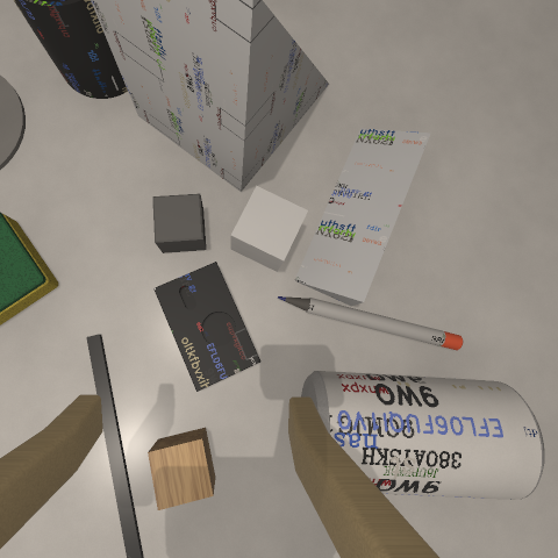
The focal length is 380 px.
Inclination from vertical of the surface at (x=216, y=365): 90°
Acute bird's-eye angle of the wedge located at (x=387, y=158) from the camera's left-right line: 66°
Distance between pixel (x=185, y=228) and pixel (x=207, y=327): 67 millimeters
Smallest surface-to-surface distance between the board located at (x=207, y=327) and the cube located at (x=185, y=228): 14 millimeters
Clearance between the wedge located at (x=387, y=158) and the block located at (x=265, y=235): 13 millimeters
